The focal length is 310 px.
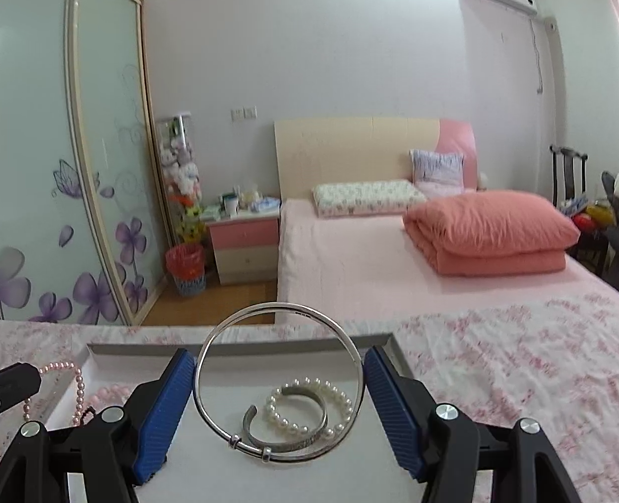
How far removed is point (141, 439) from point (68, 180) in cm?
149.6

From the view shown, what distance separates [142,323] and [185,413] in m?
1.65

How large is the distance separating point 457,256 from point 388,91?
1.47m

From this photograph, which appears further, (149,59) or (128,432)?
(149,59)

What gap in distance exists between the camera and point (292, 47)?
1.77 meters

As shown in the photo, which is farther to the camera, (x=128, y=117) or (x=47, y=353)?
(x=128, y=117)

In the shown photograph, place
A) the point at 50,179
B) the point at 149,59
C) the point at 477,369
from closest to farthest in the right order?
the point at 477,369 < the point at 50,179 < the point at 149,59

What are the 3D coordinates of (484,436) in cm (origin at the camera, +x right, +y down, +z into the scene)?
(5.2, 5.0, 6.5)

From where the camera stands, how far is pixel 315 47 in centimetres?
178.4

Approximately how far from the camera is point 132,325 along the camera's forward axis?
1492 millimetres

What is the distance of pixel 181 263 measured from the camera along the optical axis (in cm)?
178.8

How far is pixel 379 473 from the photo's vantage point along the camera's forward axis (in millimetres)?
169

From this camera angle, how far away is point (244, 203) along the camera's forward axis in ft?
6.46

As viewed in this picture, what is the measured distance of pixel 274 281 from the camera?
6.501 feet

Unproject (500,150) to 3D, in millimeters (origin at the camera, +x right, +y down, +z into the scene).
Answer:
(1594, -853, 2098)

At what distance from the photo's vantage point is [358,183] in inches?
80.80

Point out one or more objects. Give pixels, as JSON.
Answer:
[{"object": "pearl bracelet", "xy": [306, 408]}, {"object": "thin silver bangle", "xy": [211, 348]}]

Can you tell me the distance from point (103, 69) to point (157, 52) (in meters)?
0.61
